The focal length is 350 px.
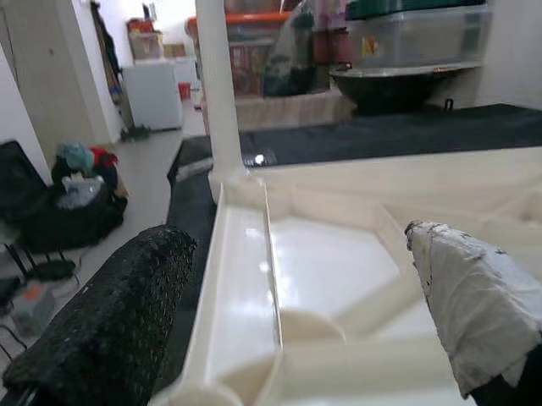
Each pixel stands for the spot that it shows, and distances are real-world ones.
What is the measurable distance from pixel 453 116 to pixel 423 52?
24.0 cm

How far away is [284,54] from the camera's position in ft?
3.92

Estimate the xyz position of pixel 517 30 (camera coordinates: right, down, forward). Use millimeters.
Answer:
(578, -415, 832)

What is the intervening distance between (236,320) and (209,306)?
2.2 centimetres

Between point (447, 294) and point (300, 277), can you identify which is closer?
point (447, 294)

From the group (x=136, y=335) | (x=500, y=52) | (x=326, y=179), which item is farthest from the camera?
(x=500, y=52)

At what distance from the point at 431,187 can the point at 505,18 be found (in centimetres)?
74.4

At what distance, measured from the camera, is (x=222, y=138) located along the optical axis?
408 millimetres

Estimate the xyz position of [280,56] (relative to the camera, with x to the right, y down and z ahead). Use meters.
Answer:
(0.011, -0.509, 1.191)

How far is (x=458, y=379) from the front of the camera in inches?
2.91

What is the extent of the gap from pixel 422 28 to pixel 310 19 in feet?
1.51

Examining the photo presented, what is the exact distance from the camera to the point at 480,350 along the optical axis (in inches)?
2.66

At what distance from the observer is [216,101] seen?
390mm

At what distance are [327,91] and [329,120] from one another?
11.2cm

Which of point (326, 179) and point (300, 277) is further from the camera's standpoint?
point (326, 179)

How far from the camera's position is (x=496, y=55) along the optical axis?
89.4cm

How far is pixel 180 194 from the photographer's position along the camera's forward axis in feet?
1.55

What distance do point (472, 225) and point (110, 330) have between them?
355 millimetres

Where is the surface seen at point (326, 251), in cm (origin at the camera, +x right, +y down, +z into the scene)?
(4.7, 4.7, 32.7)

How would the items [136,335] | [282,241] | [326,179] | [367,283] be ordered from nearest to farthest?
[136,335], [367,283], [282,241], [326,179]

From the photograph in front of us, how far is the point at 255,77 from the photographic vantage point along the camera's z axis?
3.953 ft

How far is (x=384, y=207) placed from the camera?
1.242ft

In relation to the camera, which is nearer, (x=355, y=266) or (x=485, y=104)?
(x=355, y=266)
